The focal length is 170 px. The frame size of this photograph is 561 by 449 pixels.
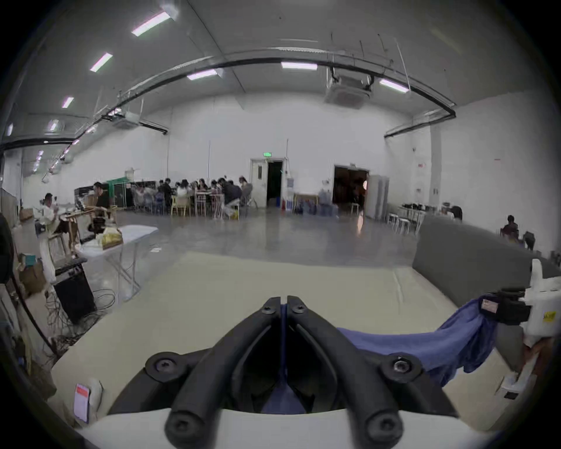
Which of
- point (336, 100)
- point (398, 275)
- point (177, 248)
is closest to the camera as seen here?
point (398, 275)

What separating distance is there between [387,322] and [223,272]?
1.03m

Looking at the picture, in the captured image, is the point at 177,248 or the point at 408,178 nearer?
the point at 177,248

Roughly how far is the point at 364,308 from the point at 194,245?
2.77m

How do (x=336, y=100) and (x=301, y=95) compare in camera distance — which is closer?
(x=336, y=100)

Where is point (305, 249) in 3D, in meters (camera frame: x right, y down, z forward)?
(0.447, 0.441, 3.002)

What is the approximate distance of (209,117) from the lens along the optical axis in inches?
242.91

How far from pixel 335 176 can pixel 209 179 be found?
5.58m

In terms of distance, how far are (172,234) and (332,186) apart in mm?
6032

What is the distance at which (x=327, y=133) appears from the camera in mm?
6165

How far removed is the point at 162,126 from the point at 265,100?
5.13 meters

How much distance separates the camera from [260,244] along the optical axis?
304.3 cm

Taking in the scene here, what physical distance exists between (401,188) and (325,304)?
26.649ft

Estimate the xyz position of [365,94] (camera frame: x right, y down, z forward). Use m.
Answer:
(1.900, -2.907, 2.642)

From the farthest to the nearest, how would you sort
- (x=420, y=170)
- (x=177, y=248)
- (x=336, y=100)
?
(x=420, y=170) > (x=336, y=100) > (x=177, y=248)

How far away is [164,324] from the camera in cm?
53.4

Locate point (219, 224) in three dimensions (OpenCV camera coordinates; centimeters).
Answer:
(-162.5, -2.0, 423.5)

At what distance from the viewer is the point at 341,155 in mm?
6358

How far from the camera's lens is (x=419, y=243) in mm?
1093

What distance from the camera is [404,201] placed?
649.6 centimetres

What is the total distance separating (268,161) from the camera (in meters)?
6.66

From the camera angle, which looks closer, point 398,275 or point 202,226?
point 398,275

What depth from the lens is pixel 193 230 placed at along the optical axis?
3530mm
